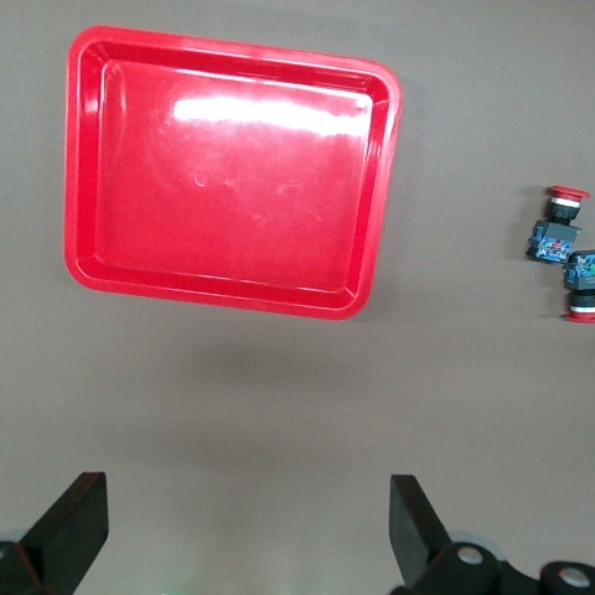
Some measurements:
The lateral and vertical move bringing the gripper in line with the red tray at (228, 164) is 4.6 centimetres left and 18.0 centimetres up.
The scene depth at the red tray at (228, 164) is 51.6 centimetres.
